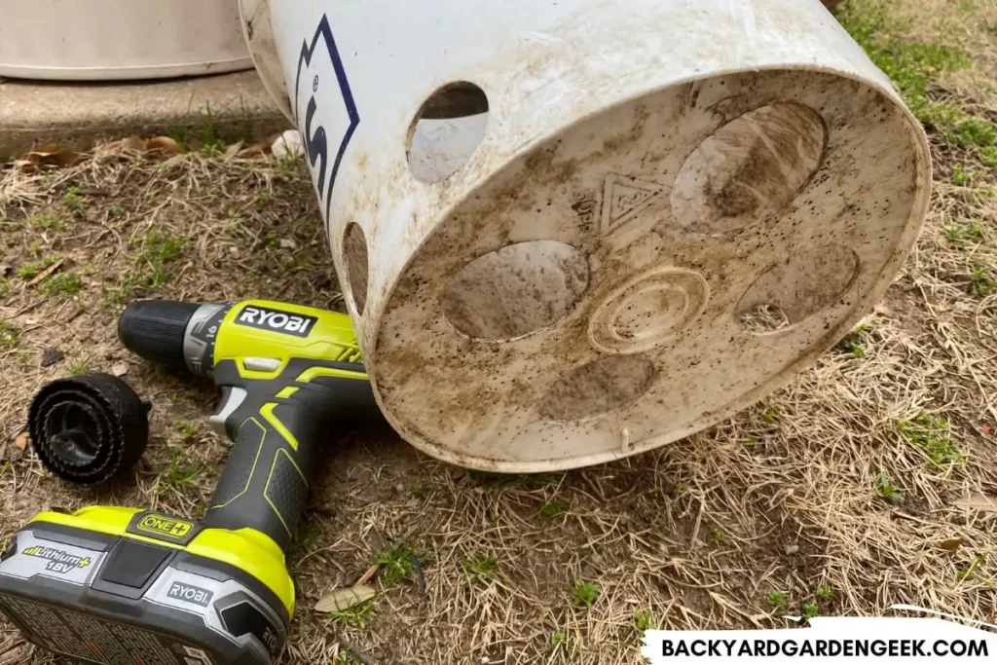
<question>Determine the distance from the blue logo on bucket near (324,109) to the drilled hole in bucket near (749,167).</question>
<answer>Approximately 19.5 centimetres.</answer>
<question>depth of the drilled hole in bucket near (749,167)</question>
<answer>Somewhere near 53.9 centimetres.</answer>
<question>closer one? the black rubber grip near (283,447) / the spot at pixel (622,281)</question>
<answer>The closer one is the spot at pixel (622,281).</answer>
